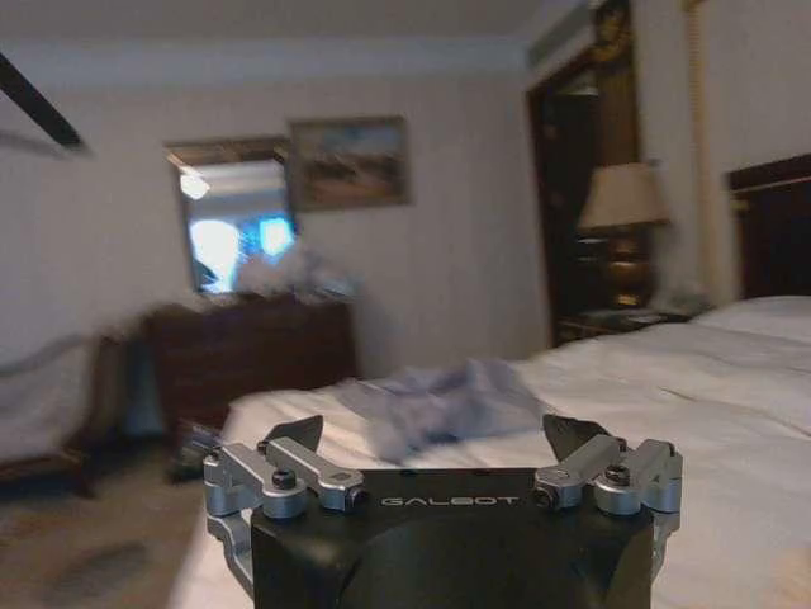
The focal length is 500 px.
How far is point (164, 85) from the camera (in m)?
3.143
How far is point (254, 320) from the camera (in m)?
2.905
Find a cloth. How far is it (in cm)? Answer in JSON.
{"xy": [418, 409], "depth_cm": 108.6}
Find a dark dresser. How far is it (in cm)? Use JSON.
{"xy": [221, 354], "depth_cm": 287.5}
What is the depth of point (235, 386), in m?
2.906
